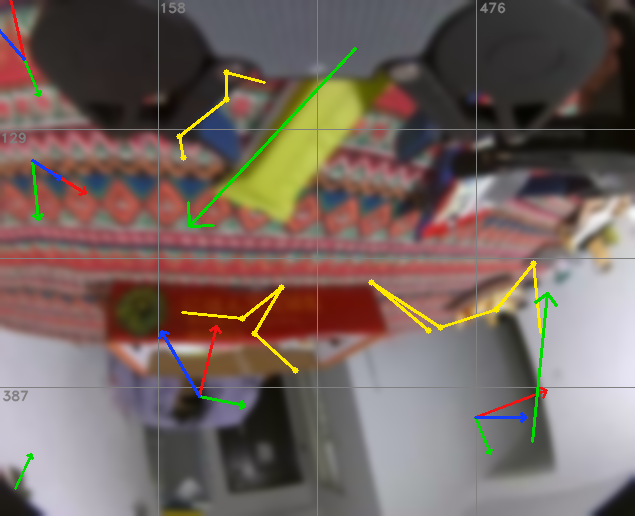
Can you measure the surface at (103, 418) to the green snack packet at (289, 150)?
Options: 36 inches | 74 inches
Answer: 74 inches
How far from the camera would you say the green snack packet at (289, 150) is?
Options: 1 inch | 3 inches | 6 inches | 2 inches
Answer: 6 inches
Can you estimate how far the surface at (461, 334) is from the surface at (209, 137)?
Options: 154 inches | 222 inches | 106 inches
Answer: 154 inches
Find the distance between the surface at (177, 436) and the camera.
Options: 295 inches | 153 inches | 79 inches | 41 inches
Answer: 79 inches
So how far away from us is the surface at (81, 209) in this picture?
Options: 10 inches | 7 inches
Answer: 7 inches
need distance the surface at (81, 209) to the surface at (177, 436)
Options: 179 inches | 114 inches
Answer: 114 inches
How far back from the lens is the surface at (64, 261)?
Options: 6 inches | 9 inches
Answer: 9 inches
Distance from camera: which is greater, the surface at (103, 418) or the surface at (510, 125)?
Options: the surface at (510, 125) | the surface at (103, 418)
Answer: the surface at (103, 418)
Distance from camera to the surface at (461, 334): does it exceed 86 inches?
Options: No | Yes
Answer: Yes
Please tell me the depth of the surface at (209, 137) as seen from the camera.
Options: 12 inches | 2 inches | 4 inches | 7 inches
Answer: 4 inches
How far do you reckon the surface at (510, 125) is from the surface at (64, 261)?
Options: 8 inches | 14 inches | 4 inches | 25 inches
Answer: 14 inches
